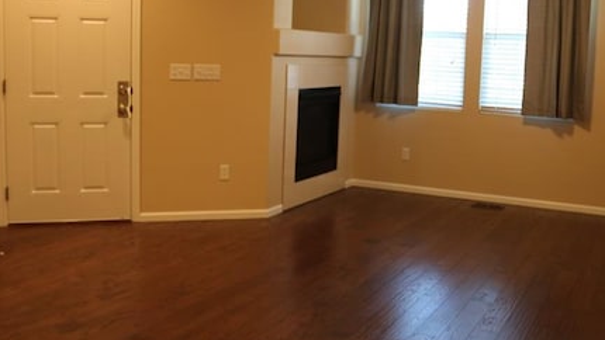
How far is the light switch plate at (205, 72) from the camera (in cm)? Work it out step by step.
Edges: (192, 72), (221, 72)
Real size: about 22.1 cm
Size in the image = 221 - 192 = 29 px
Focal length: about 750 px
Depth = focal length * real size / size in the image = 750 * 22.1 / 29 = 571.6 cm
